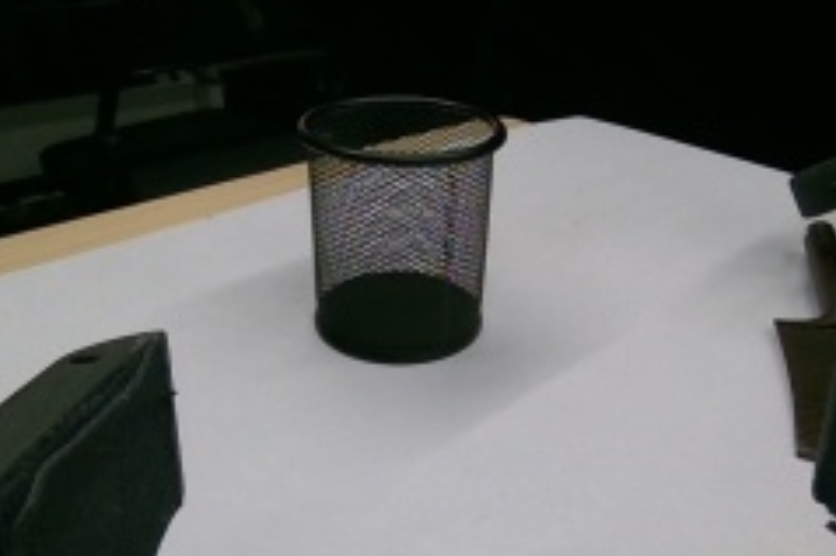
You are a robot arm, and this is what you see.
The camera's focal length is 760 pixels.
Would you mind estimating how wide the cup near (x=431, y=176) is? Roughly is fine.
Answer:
That'd be about 8 centimeters.
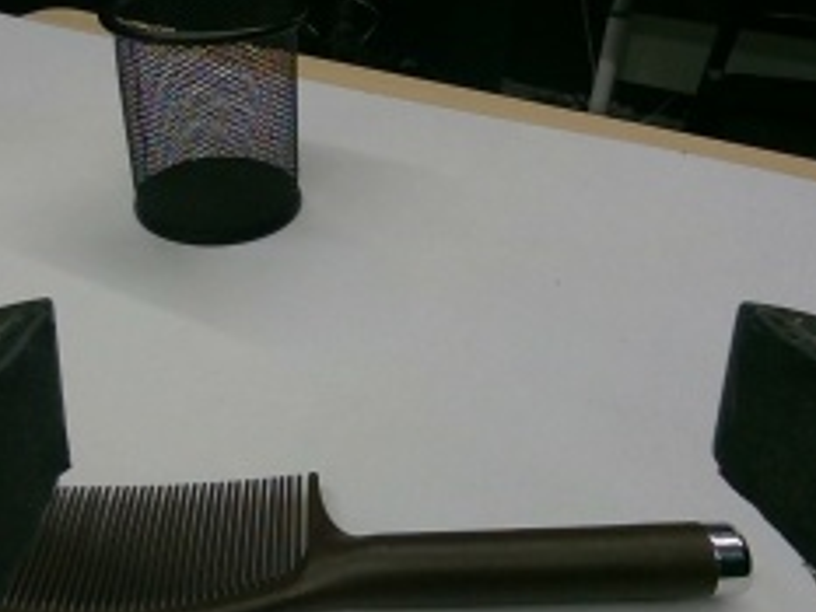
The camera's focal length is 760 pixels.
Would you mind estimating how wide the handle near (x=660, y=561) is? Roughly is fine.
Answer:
That'd be about 2 centimeters.
